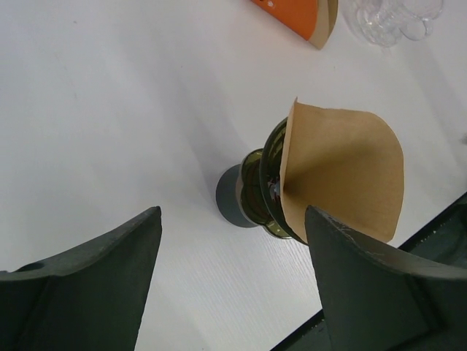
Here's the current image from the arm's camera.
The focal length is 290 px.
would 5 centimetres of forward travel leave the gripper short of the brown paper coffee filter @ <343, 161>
yes

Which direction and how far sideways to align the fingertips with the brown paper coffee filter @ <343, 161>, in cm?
That's 8.7 centimetres to the right.

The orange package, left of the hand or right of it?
Right, as far as I can tell.

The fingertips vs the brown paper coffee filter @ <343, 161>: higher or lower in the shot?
In the shot, the fingertips appear lower than the brown paper coffee filter @ <343, 161>.

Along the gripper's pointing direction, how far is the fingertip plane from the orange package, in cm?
37.6 centimetres along the approach axis.

